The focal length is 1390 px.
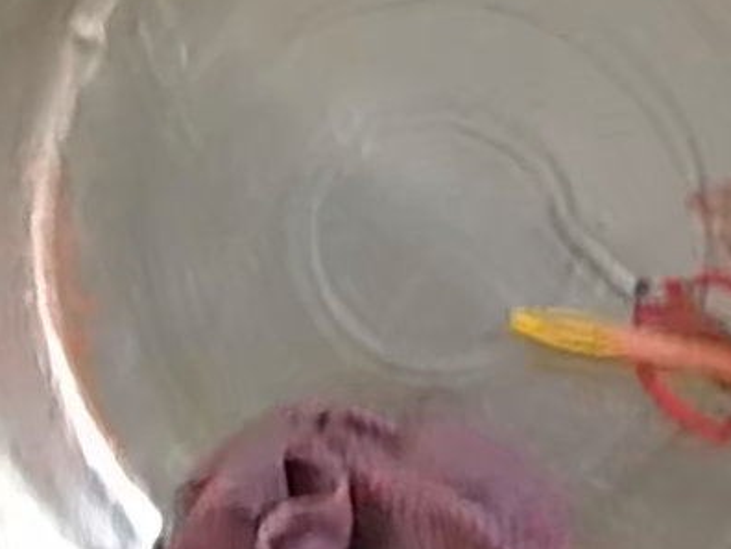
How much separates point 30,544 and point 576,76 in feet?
1.260

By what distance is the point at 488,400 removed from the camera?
2.474 ft

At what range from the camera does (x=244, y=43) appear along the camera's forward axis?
768mm

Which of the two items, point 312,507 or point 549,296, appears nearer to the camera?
point 312,507

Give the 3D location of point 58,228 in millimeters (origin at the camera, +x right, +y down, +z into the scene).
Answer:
(-170, -26, 755)

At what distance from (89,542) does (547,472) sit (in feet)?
0.803

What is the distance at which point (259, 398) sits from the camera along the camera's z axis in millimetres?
744

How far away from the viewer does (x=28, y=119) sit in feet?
2.429

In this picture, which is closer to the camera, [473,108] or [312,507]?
[312,507]

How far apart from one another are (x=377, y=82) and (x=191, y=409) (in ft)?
0.679

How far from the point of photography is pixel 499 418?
753mm

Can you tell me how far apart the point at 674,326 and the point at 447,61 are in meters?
0.187

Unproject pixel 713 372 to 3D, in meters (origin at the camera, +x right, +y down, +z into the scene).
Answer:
(0.181, 0.051, 0.756)

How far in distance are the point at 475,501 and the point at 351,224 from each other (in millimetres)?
168

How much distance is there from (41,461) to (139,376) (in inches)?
2.92

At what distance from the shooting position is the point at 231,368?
74.8cm

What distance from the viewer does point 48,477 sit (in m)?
0.709

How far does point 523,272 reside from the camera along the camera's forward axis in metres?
0.762

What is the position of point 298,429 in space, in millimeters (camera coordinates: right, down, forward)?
(-36, 82, 734)

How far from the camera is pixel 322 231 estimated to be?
0.759 meters
